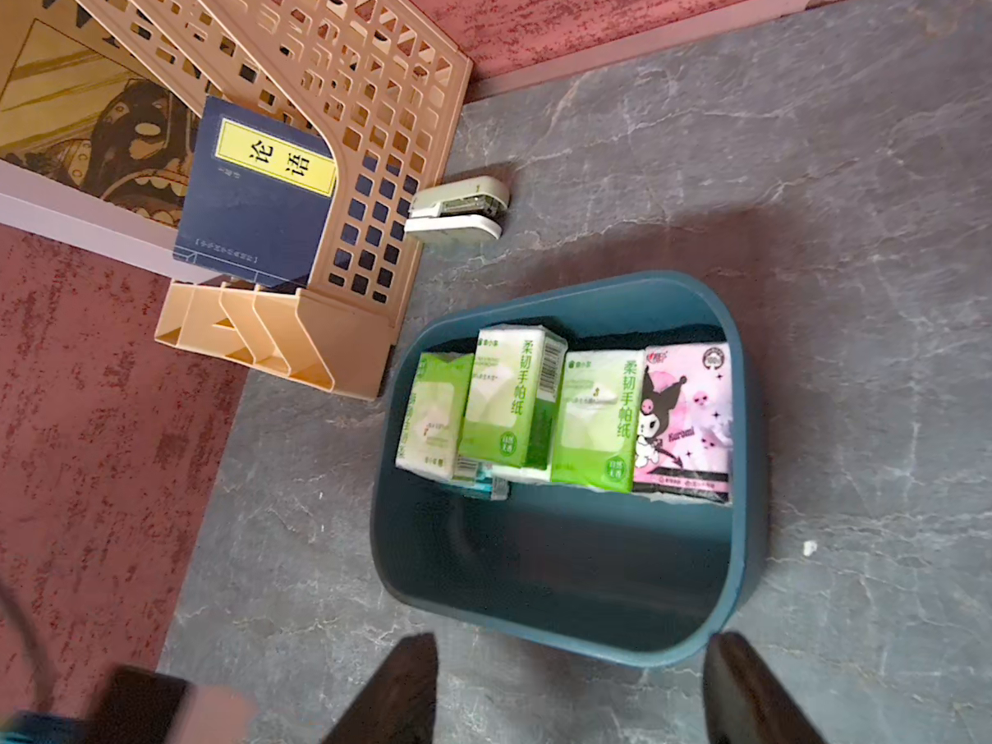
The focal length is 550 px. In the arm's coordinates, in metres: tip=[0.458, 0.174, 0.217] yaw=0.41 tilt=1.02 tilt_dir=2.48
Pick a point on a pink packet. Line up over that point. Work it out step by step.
Pink packet: pixel (683, 413)
Spot straight below the gripper: (844, 623)
Gap right in the image: about -0.050 m
Gap up in the image: about 0.088 m
Image right, in the arm's axes = (cos(yaw), sin(yaw)) = (cos(0.41), sin(0.41)) = (0.917, 0.399)
Image up, in the arm's axes = (-sin(yaw), cos(yaw)) = (-0.399, 0.917)
Move = gap right * image right + gap up * image up = -0.050 * (0.917, 0.399) + 0.088 * (-0.399, 0.917) = (-0.081, 0.061) m
Target = tip + move = (0.458, 0.174) + (-0.081, 0.061) = (0.377, 0.235) m
Length of the move = sqrt((-0.081)^2 + 0.061^2) = 0.101 m
Lined up before the move (within 0.02 m)? 0.101 >= 0.02, so no
